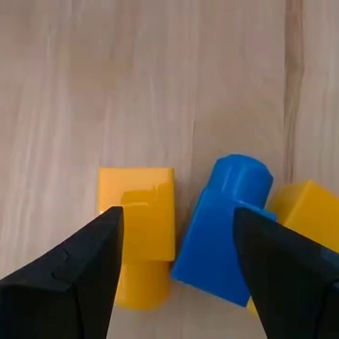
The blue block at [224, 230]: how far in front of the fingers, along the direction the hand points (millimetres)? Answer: 8 millimetres
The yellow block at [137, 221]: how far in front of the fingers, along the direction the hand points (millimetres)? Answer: 9 millimetres
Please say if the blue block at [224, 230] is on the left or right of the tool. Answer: right
